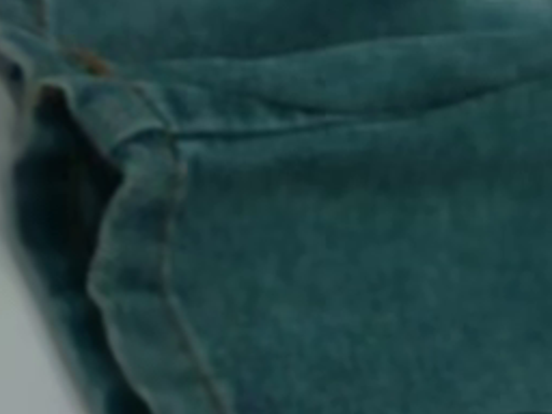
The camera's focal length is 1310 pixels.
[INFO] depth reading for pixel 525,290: 30.5 centimeters
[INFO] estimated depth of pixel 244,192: 26.4 centimeters
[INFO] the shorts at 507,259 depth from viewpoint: 30.8 centimeters
